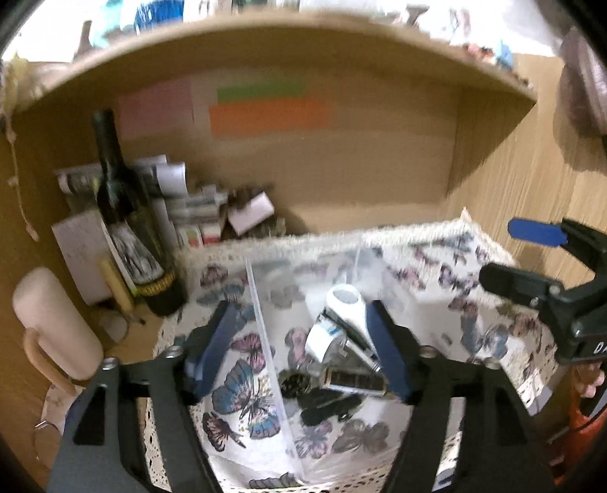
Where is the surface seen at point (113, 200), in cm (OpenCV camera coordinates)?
(-21.5, -5.2, 20.3)

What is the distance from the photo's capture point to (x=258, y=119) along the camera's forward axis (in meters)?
0.359

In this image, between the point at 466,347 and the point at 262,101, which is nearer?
the point at 466,347

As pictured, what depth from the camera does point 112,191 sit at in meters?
0.201

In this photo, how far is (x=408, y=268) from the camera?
1.255 ft

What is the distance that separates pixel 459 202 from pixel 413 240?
0.567 ft

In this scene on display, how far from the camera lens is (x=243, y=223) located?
14.70 inches

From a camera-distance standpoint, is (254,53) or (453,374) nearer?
(453,374)

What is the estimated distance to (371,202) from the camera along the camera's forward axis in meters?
0.492

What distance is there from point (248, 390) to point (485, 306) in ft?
1.197

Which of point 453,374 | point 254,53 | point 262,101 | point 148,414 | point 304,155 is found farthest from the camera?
point 304,155

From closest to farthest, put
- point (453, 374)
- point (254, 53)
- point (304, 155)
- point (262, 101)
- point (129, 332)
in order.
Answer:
point (453, 374) → point (254, 53) → point (129, 332) → point (262, 101) → point (304, 155)

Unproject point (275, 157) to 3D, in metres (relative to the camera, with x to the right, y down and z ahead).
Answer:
(-0.050, -0.159, 0.404)

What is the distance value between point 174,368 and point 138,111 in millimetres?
436

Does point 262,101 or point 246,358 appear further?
point 262,101

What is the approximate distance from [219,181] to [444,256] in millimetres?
449

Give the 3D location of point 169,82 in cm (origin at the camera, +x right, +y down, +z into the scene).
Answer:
(-22.5, -27.6, 28.2)

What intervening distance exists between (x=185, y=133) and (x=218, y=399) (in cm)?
40.0

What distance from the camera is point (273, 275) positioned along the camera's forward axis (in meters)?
0.363

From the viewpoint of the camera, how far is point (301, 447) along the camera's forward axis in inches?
6.45

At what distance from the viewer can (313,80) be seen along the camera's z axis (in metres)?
0.336

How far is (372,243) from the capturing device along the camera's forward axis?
17.13 inches

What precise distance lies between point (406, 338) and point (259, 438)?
18.8 cm
